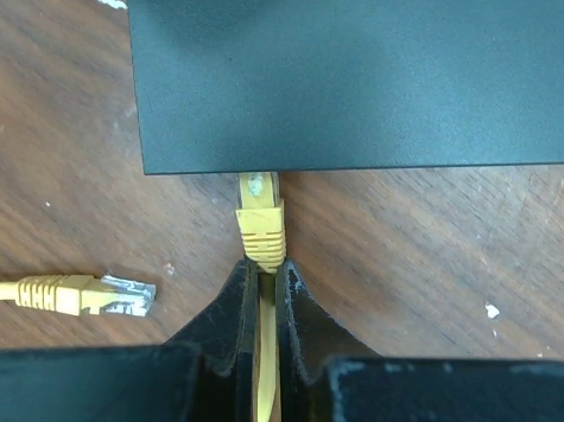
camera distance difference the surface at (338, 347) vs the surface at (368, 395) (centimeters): 5
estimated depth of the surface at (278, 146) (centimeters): 12
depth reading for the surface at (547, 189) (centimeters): 14
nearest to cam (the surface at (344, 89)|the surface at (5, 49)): surface at (344, 89)
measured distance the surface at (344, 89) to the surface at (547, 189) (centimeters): 7
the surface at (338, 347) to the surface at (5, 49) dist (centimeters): 14
